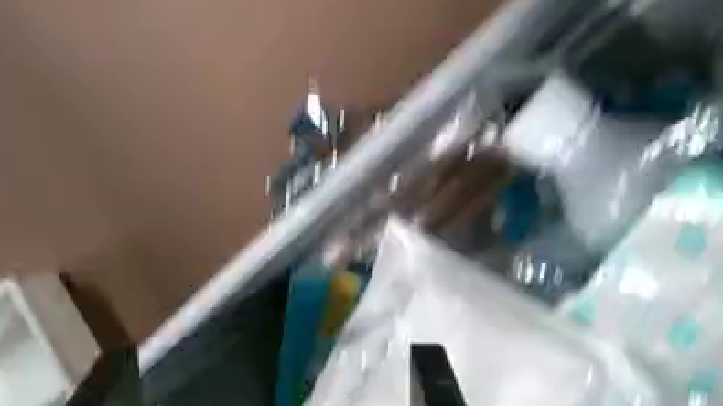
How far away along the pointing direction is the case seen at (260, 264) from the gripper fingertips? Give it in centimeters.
The case seen at (260, 264): 5.8 centimeters.
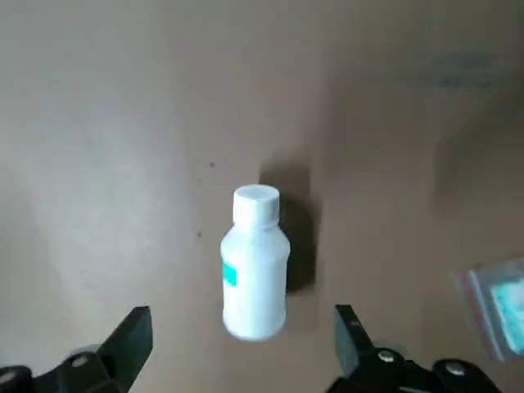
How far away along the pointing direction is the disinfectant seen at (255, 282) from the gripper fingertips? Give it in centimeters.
The disinfectant seen at (255, 282): 4.4 centimeters.
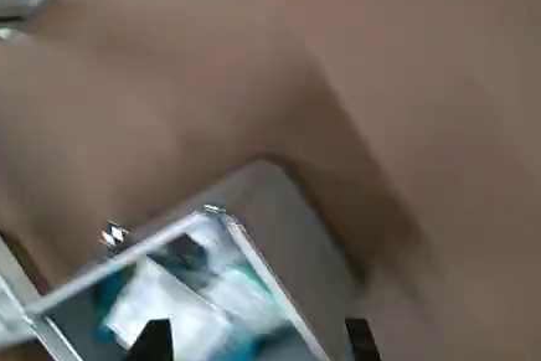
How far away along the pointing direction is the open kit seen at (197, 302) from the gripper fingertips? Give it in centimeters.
The open kit seen at (197, 302): 25.9 centimeters.
